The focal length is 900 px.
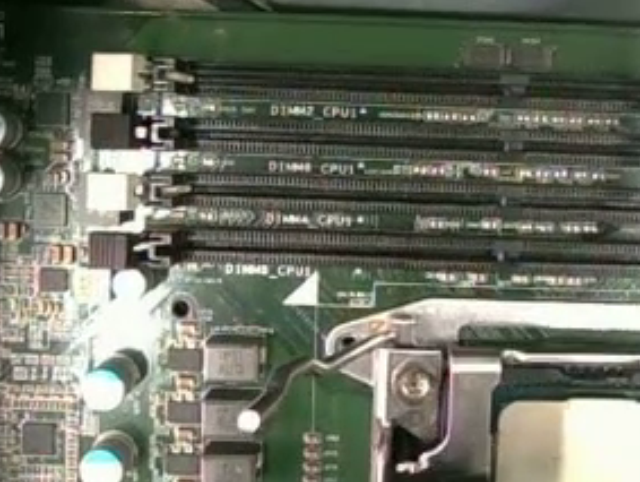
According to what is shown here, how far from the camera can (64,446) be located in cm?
18.1

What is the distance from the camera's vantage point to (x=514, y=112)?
0.167 meters

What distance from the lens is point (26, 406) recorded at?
0.593 feet

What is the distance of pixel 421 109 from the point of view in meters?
0.168

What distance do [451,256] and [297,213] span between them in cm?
3.1

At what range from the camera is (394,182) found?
17.0 centimetres

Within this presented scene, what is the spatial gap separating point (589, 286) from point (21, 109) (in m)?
0.114

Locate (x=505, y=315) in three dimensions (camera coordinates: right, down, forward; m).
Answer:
(0.036, 0.014, 0.172)

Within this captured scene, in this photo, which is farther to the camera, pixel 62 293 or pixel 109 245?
pixel 62 293

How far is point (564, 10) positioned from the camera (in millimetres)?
160

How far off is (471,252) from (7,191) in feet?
0.289

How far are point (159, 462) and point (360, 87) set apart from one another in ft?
0.271

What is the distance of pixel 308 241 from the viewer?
173 mm

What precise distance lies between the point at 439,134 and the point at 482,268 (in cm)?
2.7

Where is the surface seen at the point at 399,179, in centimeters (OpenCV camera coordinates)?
(1.5, -1.2, 17.0)

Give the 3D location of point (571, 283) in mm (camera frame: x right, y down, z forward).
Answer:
(48, 8, 171)

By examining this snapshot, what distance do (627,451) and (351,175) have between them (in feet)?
0.240

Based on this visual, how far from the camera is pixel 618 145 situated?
0.166 metres

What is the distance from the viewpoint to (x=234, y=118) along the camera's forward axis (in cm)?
16.9
